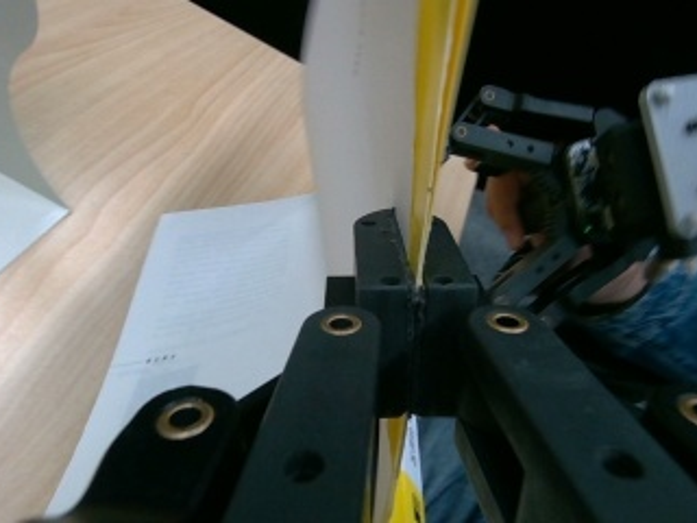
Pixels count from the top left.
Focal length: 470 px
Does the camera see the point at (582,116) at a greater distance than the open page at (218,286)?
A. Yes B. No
B
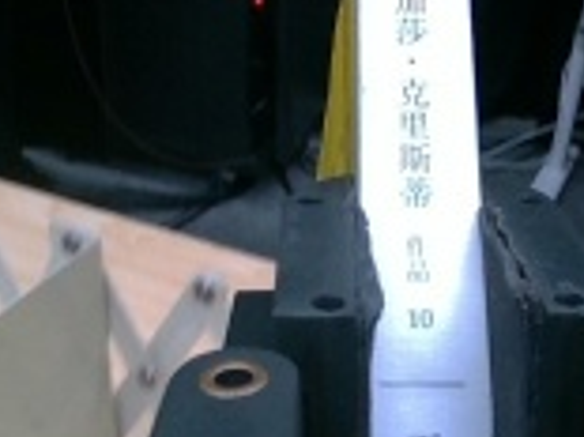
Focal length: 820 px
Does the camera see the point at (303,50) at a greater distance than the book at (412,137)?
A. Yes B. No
A
